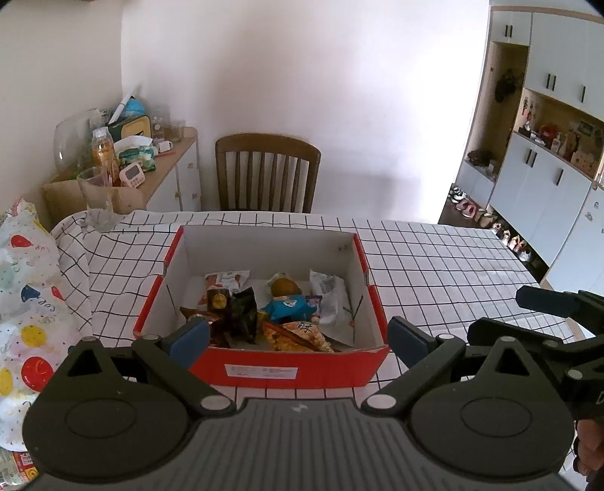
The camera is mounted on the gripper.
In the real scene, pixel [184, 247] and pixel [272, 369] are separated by 24.2 centimetres, point to point.
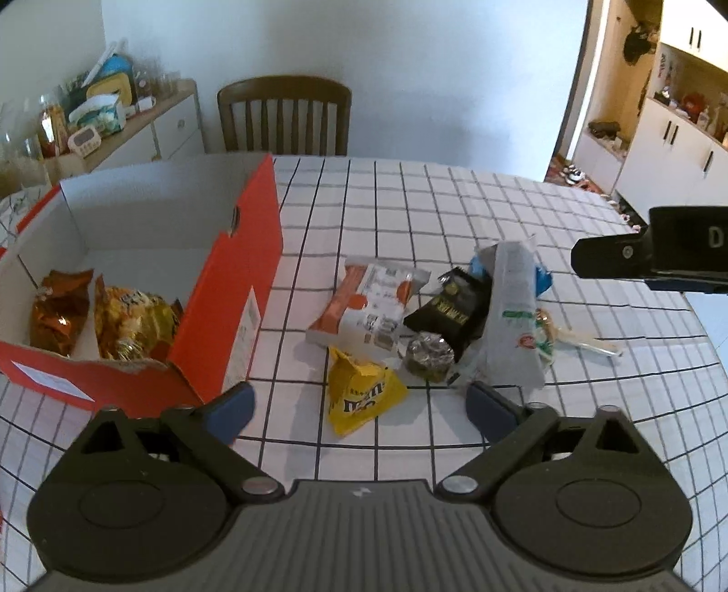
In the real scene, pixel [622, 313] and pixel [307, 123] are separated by 97.0 centimetres, point to point.
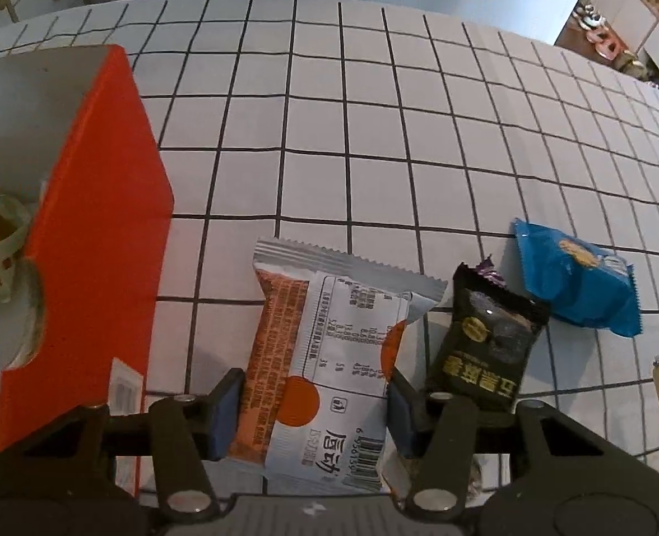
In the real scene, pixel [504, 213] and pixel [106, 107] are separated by 21.8 centimetres, point to point.
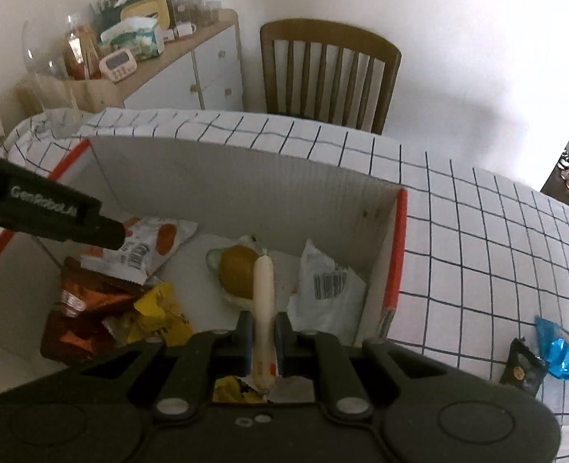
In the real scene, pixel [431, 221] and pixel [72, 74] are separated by 67.1 centimetres, point to point.
